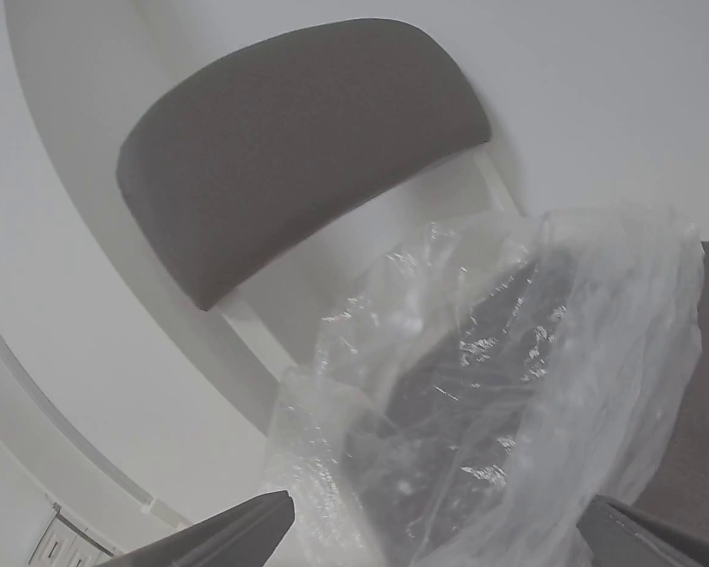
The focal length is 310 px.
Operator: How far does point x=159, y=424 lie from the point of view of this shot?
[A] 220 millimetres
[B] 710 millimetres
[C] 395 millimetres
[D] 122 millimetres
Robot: C
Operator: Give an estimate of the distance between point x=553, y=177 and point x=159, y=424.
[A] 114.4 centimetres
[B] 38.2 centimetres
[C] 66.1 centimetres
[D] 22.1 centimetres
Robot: C
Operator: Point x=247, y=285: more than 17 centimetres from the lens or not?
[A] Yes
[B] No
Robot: A
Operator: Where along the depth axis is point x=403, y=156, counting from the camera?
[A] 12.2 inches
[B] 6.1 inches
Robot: A
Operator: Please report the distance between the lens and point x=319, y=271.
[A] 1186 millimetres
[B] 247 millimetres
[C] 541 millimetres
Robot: C
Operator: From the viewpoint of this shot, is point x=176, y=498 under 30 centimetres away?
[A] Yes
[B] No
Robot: B
